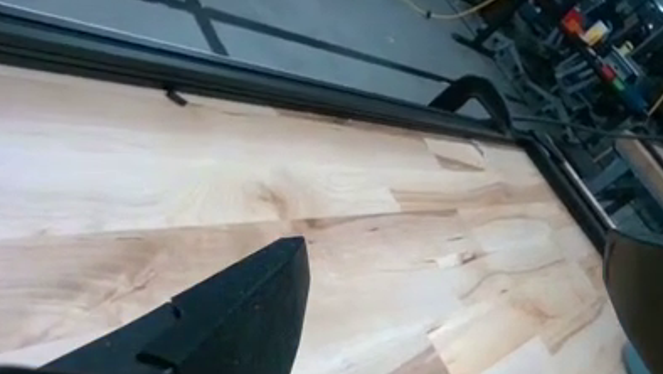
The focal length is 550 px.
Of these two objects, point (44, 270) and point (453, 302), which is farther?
point (453, 302)

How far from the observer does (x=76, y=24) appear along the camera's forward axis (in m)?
0.29

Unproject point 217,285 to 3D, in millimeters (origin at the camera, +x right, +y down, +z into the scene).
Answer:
(-17, 15, 88)

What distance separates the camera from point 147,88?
1.062 ft

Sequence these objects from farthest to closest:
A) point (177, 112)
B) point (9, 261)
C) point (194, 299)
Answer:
point (177, 112) > point (9, 261) > point (194, 299)

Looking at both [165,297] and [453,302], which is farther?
[453,302]

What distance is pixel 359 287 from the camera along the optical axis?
33.7 cm

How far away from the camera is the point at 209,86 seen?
0.35 m

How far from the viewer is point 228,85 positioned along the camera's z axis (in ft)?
1.19

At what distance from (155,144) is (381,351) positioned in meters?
0.17

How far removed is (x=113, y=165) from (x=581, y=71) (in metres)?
3.44

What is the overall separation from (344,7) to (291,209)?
221.0 centimetres

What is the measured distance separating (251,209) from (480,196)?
30.2 cm

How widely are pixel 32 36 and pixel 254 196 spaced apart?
0.13 metres

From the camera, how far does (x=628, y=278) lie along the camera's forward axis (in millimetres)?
95

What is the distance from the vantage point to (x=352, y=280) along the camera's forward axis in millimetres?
337

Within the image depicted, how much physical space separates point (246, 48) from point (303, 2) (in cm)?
58.7

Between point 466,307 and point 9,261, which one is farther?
point 466,307

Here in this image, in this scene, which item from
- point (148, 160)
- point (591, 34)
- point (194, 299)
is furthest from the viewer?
point (591, 34)

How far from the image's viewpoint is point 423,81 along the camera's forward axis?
2.54 metres

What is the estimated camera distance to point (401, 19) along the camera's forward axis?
2869 millimetres

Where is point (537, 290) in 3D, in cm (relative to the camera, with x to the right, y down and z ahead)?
(19.5, 9.8, 50.0)

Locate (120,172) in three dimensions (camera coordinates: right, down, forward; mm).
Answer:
(-99, -7, 275)
